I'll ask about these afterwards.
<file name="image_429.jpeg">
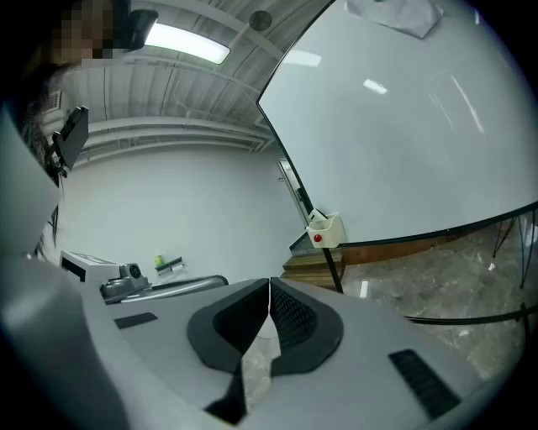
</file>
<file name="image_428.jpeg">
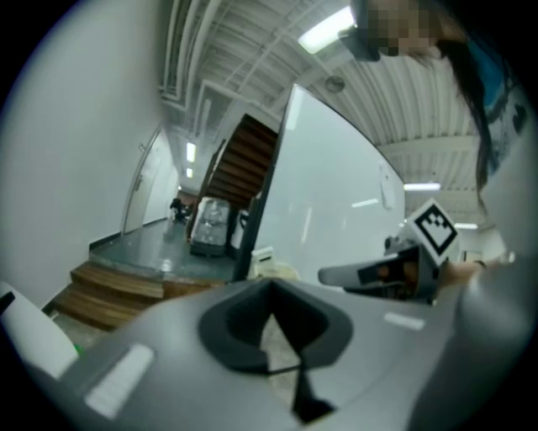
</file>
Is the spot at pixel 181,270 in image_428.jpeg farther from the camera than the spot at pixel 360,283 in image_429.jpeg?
Yes
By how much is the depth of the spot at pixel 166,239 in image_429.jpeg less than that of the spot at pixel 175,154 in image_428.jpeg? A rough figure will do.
2.0 m
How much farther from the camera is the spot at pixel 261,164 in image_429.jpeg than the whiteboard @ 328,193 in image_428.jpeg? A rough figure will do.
2.3 m
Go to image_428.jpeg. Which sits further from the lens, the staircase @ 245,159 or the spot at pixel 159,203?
The spot at pixel 159,203
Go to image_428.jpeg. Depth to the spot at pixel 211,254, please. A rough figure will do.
2.3 m
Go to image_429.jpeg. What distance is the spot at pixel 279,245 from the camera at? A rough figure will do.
2.3 m
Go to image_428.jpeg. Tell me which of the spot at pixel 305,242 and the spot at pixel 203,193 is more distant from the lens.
The spot at pixel 203,193
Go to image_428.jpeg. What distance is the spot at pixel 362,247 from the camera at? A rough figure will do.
0.5 m
